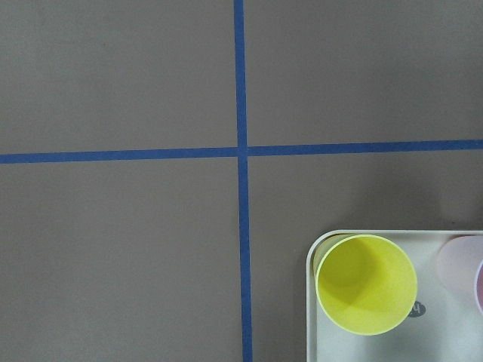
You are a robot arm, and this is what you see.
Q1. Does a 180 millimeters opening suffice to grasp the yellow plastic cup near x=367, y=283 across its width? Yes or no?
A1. yes

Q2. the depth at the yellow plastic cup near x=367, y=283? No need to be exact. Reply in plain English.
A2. 334 millimeters.

